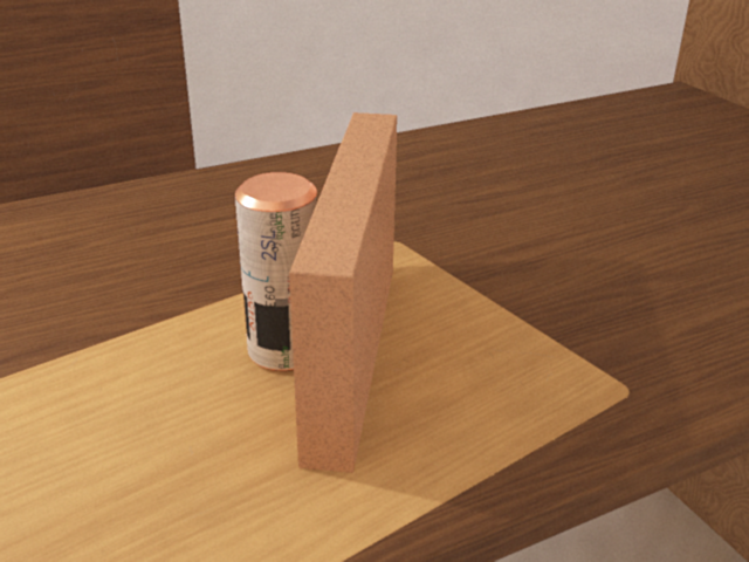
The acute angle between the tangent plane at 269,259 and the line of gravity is 0°.
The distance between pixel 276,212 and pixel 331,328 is 11cm.
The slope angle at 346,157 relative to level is 0°.
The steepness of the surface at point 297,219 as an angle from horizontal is 90°.
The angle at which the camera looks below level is 31°.
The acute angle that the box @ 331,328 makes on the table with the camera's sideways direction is 83°.
